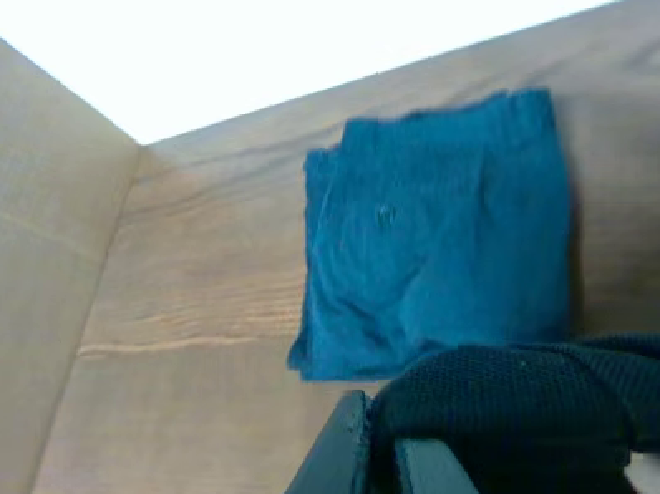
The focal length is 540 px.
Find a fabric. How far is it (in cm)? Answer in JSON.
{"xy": [438, 186], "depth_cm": 46.3}
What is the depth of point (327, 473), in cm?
6.4
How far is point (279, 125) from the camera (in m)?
0.746
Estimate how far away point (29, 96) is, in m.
0.711
